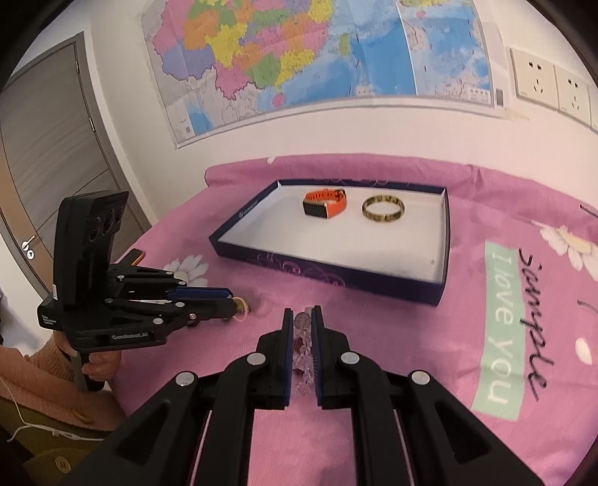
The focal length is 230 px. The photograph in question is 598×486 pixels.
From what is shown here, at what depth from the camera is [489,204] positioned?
11.00 inches

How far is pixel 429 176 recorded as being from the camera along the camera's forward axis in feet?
1.07

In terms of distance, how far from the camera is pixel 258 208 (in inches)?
15.09

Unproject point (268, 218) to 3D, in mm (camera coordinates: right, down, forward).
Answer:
(-51, -65, 365)

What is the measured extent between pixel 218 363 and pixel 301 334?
0.370ft

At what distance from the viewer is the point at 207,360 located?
0.645 ft

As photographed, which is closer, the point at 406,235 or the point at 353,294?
the point at 353,294

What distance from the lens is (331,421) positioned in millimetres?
134

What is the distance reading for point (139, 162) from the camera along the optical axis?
38.00 inches

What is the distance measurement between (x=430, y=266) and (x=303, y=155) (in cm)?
36.5

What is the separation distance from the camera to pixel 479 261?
20.0 cm

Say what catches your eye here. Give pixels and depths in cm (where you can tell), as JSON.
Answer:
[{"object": "cord", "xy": [242, 307]}, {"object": "orange watch", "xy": [325, 203], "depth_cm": 31.0}, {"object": "clear crystal bead bracelet", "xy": [304, 354]}, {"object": "dark blue box", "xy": [329, 272], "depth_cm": 22.4}, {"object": "gold-brown bangle", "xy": [384, 209]}]

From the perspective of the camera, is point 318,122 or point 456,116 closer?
point 456,116

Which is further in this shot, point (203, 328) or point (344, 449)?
point (203, 328)

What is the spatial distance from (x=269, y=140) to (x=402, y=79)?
332 millimetres

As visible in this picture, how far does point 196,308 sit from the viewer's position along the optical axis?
0.540ft

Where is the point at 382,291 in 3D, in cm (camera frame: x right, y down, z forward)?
(7.6, 3.1, 20.3)

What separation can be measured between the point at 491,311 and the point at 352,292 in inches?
5.69
